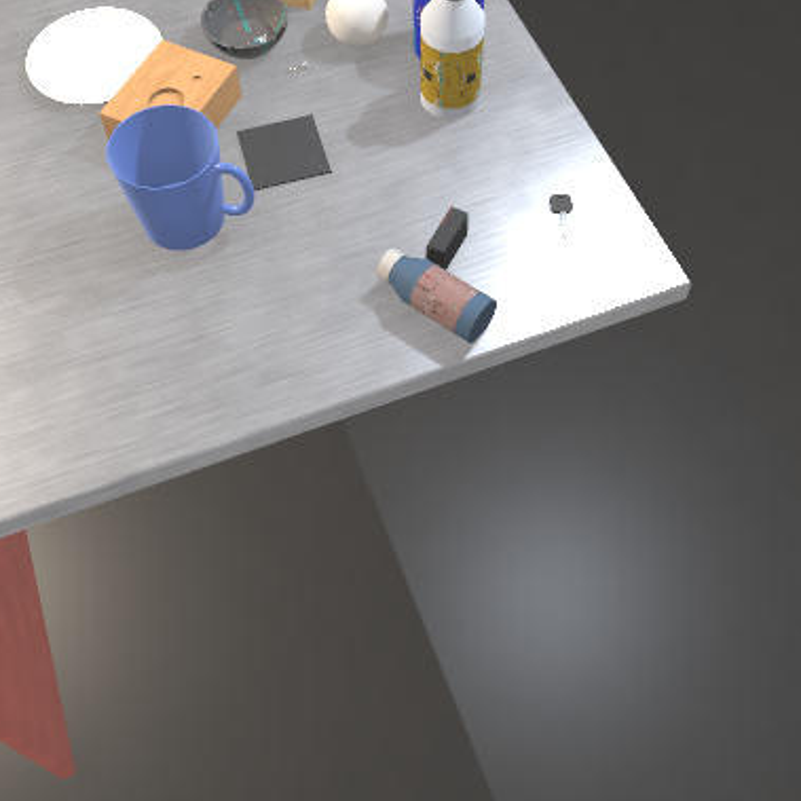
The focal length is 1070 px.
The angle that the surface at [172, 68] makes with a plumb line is 90°.
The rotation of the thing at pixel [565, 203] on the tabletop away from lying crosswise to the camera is 89°.
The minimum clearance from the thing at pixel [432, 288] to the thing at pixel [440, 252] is 9 mm.
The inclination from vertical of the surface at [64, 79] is 88°.
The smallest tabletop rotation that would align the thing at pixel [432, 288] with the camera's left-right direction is 37°.
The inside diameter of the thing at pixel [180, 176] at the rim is 97 mm.
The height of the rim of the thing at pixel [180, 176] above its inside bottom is 97 mm.
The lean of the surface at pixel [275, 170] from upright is 90°.
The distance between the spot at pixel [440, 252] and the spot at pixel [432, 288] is 47 mm.
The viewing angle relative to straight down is 28°.
